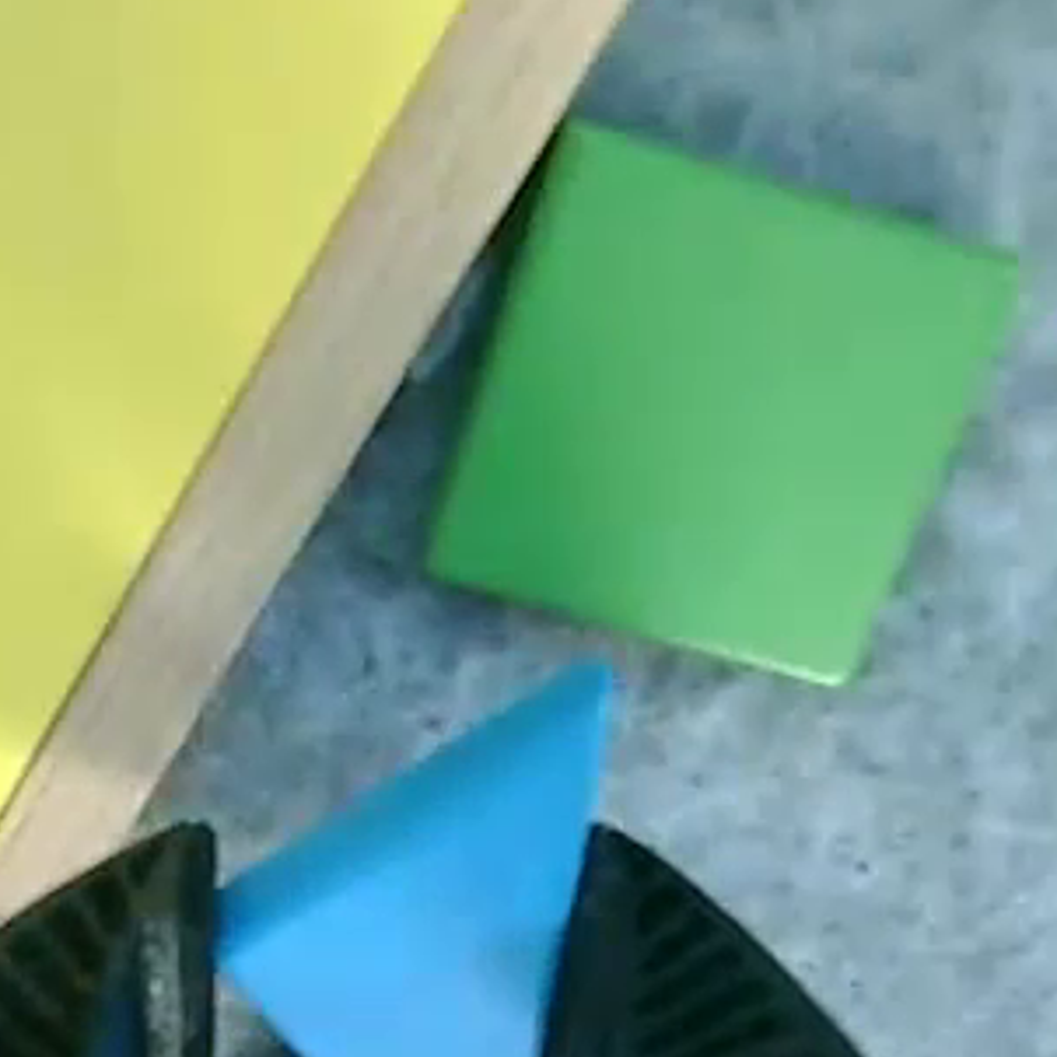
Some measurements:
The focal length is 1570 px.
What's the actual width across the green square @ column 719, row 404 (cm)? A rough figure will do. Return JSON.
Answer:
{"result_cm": 4}
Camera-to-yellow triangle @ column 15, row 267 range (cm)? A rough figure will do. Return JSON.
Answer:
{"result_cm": 11}
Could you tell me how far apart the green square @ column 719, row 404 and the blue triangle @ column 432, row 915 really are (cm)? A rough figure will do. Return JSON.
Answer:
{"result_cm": 4}
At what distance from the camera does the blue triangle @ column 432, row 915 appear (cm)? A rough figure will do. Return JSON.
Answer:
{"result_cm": 11}
